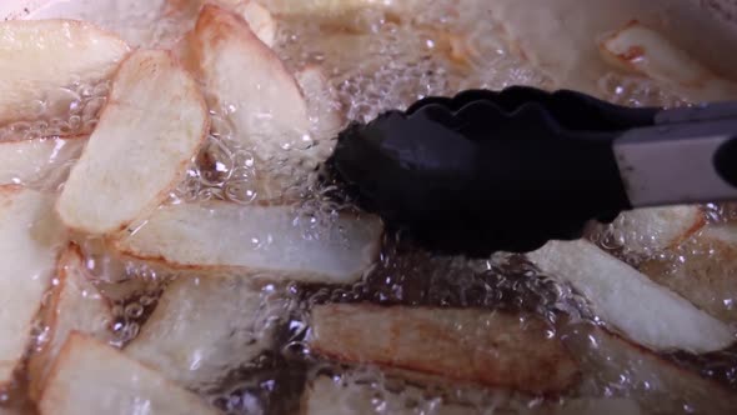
Estimate depth: the pale potato slice at (x=446, y=344).
Options: 23.5 inches | 12.1 inches
Answer:
12.1 inches
Need to know the nearer one: the spot at pixel (x=391, y=136) or the spot at pixel (x=262, y=110).
Options: the spot at pixel (x=391, y=136) | the spot at pixel (x=262, y=110)
Answer:
the spot at pixel (x=391, y=136)
Compute the depth of the spot at pixel (x=46, y=235) in camera coordinates.
Options: 13.0 inches | 47.5 inches | 20.0 inches | 30.8 inches
Answer:
13.0 inches
What's the range from the camera to the spot at pixel (x=695, y=130)?
Options: 10.4 inches | 21.0 inches | 42.6 inches | 86.2 inches
Answer:
10.4 inches
What's the 3D distance the spot at pixel (x=391, y=136) to the pale potato slice at (x=446, y=344)?
Options: 4.3 inches | 1.2 inches | 2.2 inches
Answer:
2.2 inches
The spot at pixel (x=695, y=130) is how far from the spot at pixel (x=262, y=110)?
Options: 5.7 inches | 10.9 inches | 20.8 inches
Answer:
5.7 inches
